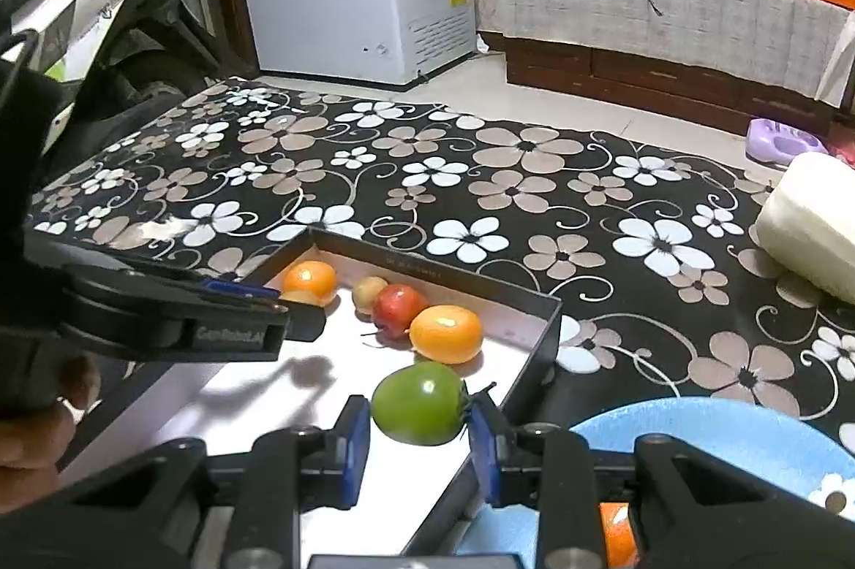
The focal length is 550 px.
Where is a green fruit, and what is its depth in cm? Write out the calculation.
Location: (420, 400)
Edges: (416, 445), (421, 362)
Apparent size = √((421 - 416)² + (445 - 362)²) = 83 px
Actual size ≈ 2.1 cm
Depth = focal length · actual size / apparent size = 550 · 2.1 / 83 = 13.9 cm
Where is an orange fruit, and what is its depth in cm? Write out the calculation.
Location: (449, 334)
Edges: (409, 334), (482, 334)
Apparent size = 482 - 409 = 73 px
Actual size ≈ 3.8 cm
Depth = focal length · actual size / apparent size = 550 · 3.8 / 73 = 28.6 cm
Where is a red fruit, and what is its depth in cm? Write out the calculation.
Location: (396, 304)
Edges: (379, 331), (412, 287)
Apparent size = √((412 - 379)² + (331 - 287)²) = 55 px
Actual size ≈ 3.1 cm
Depth = focal length · actual size / apparent size = 550 · 3.1 / 55 = 31.0 cm
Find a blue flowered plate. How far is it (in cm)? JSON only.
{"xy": [766, 443], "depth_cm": 20.4}
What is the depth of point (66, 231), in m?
0.471
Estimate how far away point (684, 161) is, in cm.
45.5
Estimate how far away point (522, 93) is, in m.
1.806
